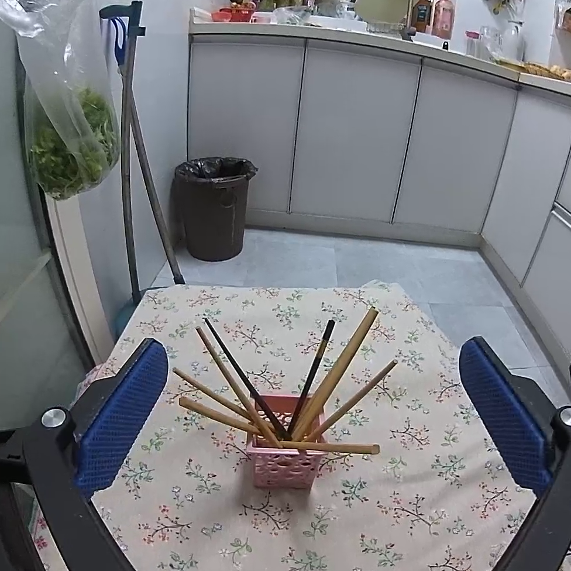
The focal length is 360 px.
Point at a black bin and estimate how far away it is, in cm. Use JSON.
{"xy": [209, 188], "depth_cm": 107.3}
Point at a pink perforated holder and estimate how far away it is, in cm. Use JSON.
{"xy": [278, 468], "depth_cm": 32.5}
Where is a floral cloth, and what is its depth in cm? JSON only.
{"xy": [395, 535], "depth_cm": 29.9}
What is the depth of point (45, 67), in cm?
20.0
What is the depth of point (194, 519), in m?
0.293
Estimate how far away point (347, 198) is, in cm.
137.8
